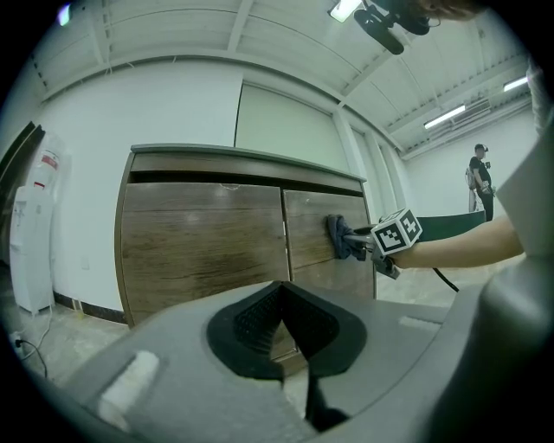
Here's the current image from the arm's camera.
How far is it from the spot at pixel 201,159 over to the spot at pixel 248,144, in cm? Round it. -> Just about 96 centimetres.
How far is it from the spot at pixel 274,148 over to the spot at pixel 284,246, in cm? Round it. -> Just about 114 centimetres.
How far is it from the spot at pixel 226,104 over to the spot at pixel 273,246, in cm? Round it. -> Just about 130 centimetres.
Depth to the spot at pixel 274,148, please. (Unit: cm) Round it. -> Maybe 116 centimetres.
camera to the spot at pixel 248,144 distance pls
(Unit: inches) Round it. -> I'd say 41 inches.
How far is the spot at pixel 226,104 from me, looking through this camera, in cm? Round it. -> 88 centimetres.
